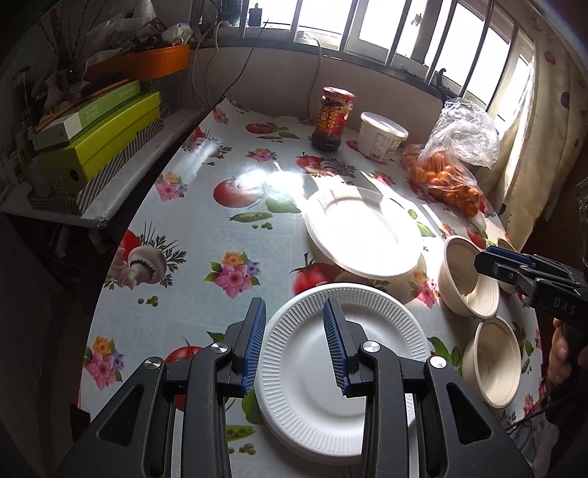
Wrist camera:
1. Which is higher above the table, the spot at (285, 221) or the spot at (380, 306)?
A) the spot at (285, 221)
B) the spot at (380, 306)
B) the spot at (380, 306)
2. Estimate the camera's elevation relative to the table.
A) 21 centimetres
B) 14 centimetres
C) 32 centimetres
A) 21 centimetres
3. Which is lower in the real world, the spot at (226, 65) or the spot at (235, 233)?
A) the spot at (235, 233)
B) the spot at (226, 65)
A) the spot at (235, 233)
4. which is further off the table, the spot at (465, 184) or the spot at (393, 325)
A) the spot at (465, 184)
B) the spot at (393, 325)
A) the spot at (465, 184)
